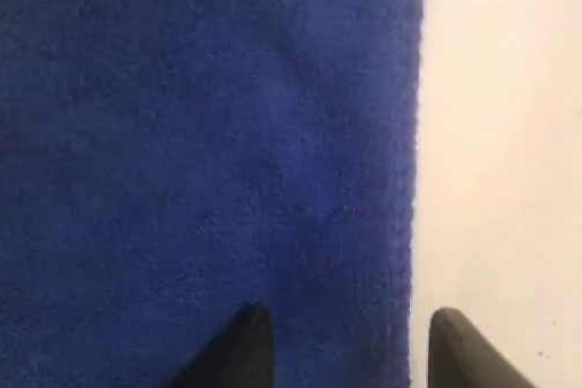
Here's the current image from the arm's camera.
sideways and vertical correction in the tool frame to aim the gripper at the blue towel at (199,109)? left: 3.0 centimetres, up: 4.8 centimetres
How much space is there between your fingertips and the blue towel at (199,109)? about 5.9 centimetres
